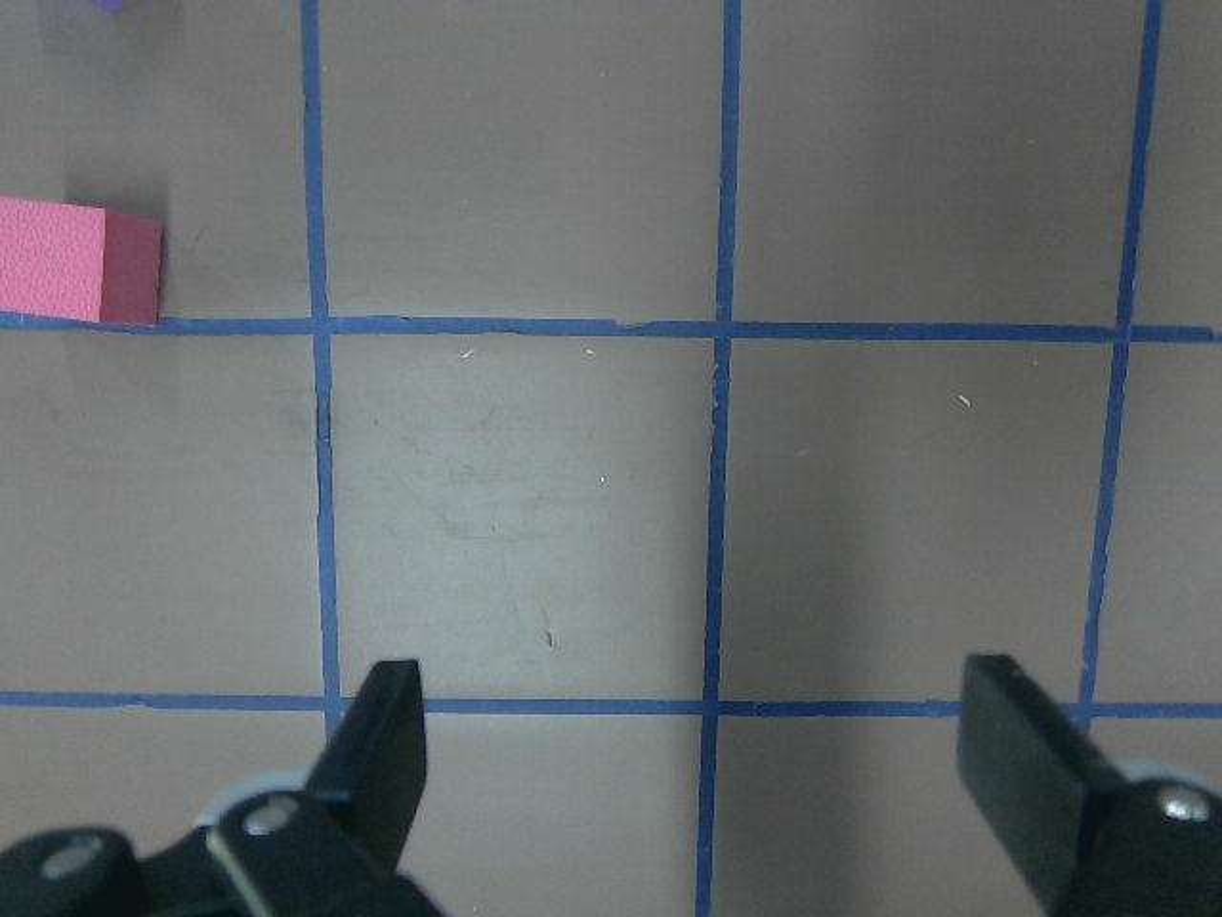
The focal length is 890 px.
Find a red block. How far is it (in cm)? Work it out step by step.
Pixel: (75, 262)
Endpoints: (73, 319), (85, 207)
Apparent size = √((85 - 73)² + (319 - 207)²) = 113 px
True size ≈ 5.9 cm
Depth = focal length · true size / apparent size = 890 · 5.9 / 113 = 46.5 cm
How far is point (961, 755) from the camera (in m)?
0.144
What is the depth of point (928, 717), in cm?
57.2
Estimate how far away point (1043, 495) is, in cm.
55.0
